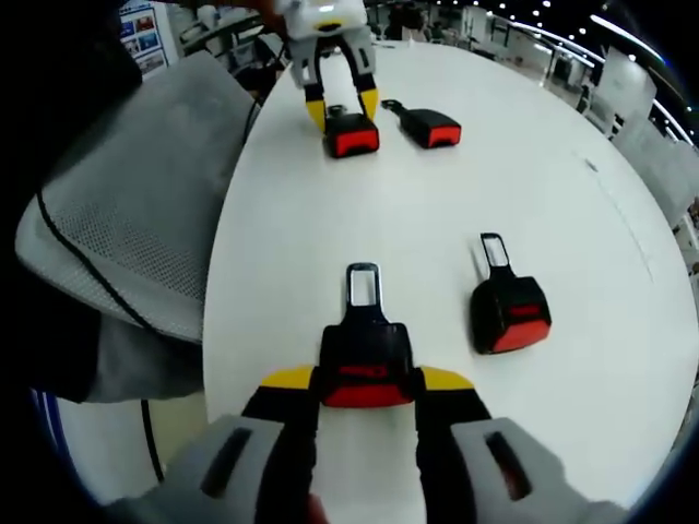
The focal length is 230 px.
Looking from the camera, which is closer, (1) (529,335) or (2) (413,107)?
(1) (529,335)

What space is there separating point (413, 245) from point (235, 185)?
7.93 inches

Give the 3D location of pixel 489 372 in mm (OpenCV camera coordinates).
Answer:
(86, 67, 119)

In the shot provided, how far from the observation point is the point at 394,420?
0.112 metres

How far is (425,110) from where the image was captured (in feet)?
0.757

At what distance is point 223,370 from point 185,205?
0.574 ft

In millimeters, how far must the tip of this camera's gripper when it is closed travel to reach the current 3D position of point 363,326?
28

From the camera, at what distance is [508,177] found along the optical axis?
0.203m

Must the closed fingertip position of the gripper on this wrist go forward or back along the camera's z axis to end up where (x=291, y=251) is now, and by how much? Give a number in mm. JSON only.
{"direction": "forward", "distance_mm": 47}

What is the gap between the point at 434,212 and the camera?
0.597 ft

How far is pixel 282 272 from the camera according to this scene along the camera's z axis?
0.164 m

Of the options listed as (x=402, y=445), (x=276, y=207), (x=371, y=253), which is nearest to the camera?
(x=402, y=445)

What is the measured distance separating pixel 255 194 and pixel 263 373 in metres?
0.169

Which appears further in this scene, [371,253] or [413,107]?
[413,107]

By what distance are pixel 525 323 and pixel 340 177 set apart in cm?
19.6

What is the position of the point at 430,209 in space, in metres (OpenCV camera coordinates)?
(0.063, -0.050, 0.184)

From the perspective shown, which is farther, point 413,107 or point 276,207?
point 413,107

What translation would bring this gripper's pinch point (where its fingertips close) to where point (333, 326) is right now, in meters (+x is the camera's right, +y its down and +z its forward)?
(-0.017, -0.027, 0.007)

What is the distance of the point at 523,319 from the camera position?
0.108 meters

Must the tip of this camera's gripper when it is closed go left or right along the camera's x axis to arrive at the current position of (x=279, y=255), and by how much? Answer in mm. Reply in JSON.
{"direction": "left", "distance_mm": 64}

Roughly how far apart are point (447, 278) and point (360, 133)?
0.529 ft

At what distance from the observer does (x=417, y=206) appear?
0.186 metres

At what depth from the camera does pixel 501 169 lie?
0.210m

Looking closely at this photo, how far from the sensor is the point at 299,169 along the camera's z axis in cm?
22.2

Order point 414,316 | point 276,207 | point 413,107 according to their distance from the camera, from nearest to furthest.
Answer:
point 414,316
point 276,207
point 413,107

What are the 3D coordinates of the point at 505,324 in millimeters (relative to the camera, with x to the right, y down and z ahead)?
(85, 32, 110)

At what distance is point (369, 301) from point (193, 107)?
34.4 cm
